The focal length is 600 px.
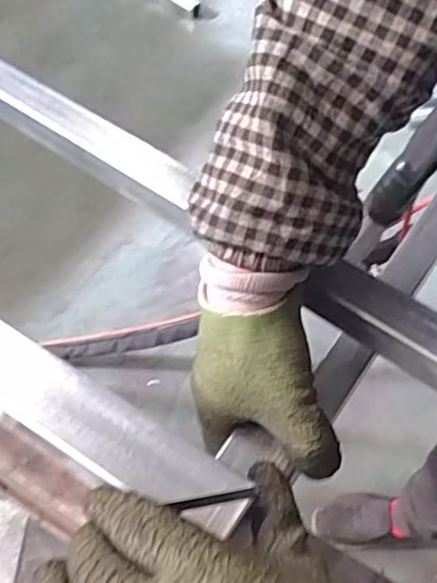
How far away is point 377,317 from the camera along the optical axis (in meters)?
0.361

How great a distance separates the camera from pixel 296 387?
324 mm

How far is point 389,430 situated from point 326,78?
3.432 ft

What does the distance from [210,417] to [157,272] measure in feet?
3.718

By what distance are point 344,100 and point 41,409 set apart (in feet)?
0.700

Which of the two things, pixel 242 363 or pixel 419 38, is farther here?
pixel 242 363

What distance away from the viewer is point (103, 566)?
0.231 m

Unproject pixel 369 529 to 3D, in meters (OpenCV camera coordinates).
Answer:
(0.278, 0.441, 1.063)

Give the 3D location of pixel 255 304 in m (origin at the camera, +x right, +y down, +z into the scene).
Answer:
(0.019, 0.008, 0.321)

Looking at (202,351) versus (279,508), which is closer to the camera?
(279,508)

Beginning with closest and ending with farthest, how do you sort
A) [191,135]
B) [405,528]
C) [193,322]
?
[405,528]
[193,322]
[191,135]

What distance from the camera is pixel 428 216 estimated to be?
1.644ft

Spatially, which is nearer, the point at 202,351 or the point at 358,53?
the point at 358,53

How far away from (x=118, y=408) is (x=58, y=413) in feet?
0.104

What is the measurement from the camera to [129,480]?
0.281 meters

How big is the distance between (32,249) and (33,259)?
0.023 metres

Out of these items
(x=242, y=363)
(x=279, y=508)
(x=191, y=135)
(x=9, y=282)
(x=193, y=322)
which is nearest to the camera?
(x=279, y=508)

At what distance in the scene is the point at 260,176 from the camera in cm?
30.0

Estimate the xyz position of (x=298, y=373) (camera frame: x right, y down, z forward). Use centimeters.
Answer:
(4.3, 4.6, 32.6)

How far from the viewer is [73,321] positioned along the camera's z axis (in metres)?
1.378

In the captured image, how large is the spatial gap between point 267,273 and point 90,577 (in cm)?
17.2

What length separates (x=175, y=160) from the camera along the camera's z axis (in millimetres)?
1649

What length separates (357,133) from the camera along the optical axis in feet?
1.001
